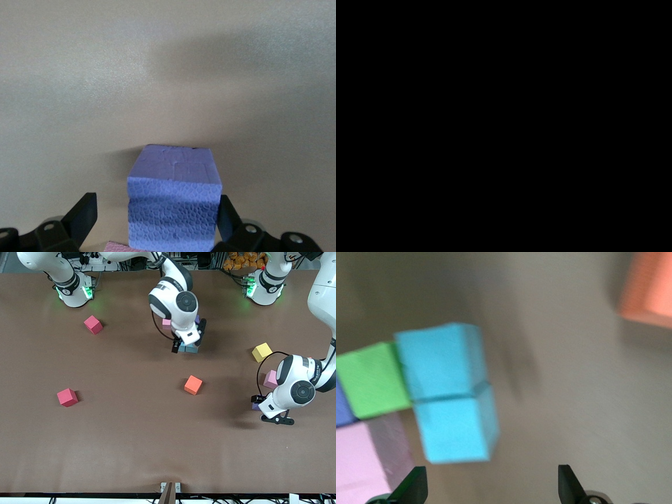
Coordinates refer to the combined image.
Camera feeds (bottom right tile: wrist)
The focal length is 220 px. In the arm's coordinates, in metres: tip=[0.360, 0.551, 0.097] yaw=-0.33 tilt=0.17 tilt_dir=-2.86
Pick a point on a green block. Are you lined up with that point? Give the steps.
Green block: pixel (371, 386)
Going straight down, the gripper lands at: (509, 419)
Error right in the picture ≈ -0.119 m
Error up in the picture ≈ 0.051 m
Picture right, in the arm's axes = (cos(yaw), sin(yaw)) = (cos(-0.33), sin(-0.33)) = (0.946, -0.324)
Picture up, in the arm's axes = (-sin(yaw), cos(yaw)) = (0.324, 0.946)
Move = error right × picture right + error up × picture up = -0.119 × (0.946, -0.324) + 0.051 × (0.324, 0.946) = (-0.096, 0.087) m
Goal = tip + move = (0.360, 0.551) + (-0.096, 0.087) = (0.264, 0.638) m
Length of the move = √((-0.096)² + 0.087²) = 0.130 m
Lined up (within 0.02 m)? 0.130 ≥ 0.02, so no
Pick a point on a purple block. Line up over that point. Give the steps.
Purple block: pixel (350, 450)
Going straight down, the gripper lands at: (509, 419)
Error right in the picture ≈ -0.150 m
Error up in the picture ≈ -0.015 m
Picture right, in the arm's axes = (cos(yaw), sin(yaw)) = (cos(-0.33), sin(-0.33)) = (0.946, -0.324)
Picture up, in the arm's axes = (-sin(yaw), cos(yaw)) = (0.324, 0.946)
Move = error right × picture right + error up × picture up = -0.150 × (0.946, -0.324) + (-0.015) × (0.324, 0.946) = (-0.147, 0.034) m
Goal = tip + move = (0.360, 0.551) + (-0.147, 0.034) = (0.213, 0.585) m
Length of the move = √((-0.147)² + 0.034²) = 0.151 m
Lined up to begin with (within 0.02 m)? 0.151 ≥ 0.02, so no
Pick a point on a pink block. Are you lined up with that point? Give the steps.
Pink block: pixel (353, 463)
Going straight down, the gripper lands at: (509, 419)
Error right in the picture ≈ -0.150 m
Error up in the picture ≈ -0.029 m
Picture right, in the arm's axes = (cos(yaw), sin(yaw)) = (cos(-0.33), sin(-0.33)) = (0.946, -0.324)
Picture up, in the arm's axes = (-sin(yaw), cos(yaw)) = (0.324, 0.946)
Move = error right × picture right + error up × picture up = -0.150 × (0.946, -0.324) + (-0.029) × (0.324, 0.946) = (-0.151, 0.021) m
Goal = tip + move = (0.360, 0.551) + (-0.151, 0.021) = (0.209, 0.572) m
Length of the move = √((-0.151)² + 0.021²) = 0.152 m
Lined up (within 0.02 m)? 0.152 ≥ 0.02, so no
